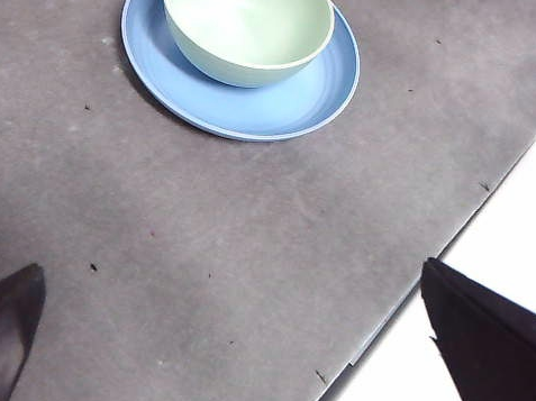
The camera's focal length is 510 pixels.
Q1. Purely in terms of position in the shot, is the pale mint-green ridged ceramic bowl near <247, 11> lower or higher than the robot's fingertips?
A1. higher

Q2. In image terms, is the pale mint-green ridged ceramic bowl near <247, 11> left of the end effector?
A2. no

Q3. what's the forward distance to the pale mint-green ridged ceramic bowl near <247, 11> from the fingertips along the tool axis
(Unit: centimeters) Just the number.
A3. 37.1

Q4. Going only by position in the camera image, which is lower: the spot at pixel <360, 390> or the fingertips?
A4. the spot at pixel <360, 390>

